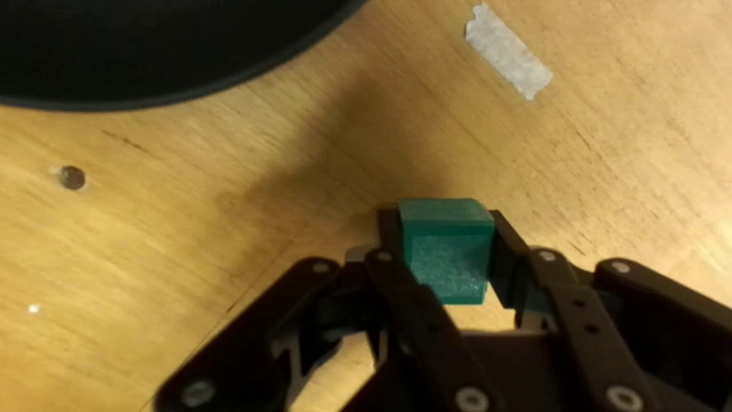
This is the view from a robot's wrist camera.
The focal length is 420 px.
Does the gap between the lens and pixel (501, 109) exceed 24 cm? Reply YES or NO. NO
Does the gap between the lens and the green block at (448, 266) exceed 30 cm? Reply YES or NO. NO
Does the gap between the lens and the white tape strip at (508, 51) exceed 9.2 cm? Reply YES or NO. YES
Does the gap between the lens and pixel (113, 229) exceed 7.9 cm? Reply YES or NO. YES
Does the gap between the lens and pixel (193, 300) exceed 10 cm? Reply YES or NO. YES
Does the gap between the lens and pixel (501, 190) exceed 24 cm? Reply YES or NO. NO
